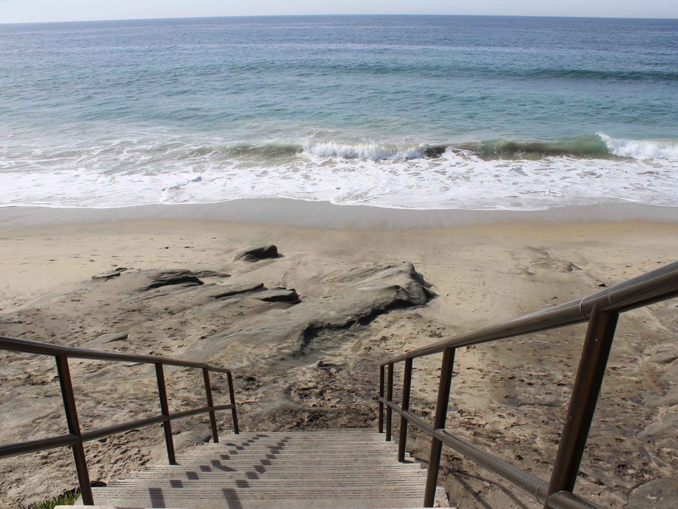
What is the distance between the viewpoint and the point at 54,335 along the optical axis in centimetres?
577

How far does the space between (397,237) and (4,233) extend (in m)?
9.10

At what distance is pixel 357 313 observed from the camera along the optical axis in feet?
21.1

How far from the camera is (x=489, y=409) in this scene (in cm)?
415

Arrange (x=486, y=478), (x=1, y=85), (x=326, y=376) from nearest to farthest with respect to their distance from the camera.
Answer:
1. (x=486, y=478)
2. (x=326, y=376)
3. (x=1, y=85)

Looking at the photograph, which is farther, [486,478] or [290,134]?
[290,134]

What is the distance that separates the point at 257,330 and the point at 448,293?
3370 millimetres

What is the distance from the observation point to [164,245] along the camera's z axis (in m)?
10.1

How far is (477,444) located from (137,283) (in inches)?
231

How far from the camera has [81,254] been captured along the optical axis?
9.56m

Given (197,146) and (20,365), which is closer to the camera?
(20,365)

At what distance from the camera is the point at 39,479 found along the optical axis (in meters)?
2.91

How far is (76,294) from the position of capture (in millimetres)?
6989

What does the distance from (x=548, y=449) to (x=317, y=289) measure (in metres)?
5.11

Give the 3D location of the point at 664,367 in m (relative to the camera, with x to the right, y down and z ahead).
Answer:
(3.44, 1.20, 4.97)

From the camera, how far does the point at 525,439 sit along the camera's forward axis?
11.4 feet

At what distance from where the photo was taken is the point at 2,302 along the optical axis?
728 centimetres

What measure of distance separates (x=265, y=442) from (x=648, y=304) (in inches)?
129

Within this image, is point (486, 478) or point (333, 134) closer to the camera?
point (486, 478)

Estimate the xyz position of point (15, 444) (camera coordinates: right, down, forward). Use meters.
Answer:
(-1.08, 0.63, 1.55)

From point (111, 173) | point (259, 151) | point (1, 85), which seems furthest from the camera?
point (1, 85)

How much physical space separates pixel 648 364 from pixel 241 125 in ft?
67.2

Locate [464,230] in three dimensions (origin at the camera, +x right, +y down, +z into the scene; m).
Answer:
(2.96, -0.58, 11.00)
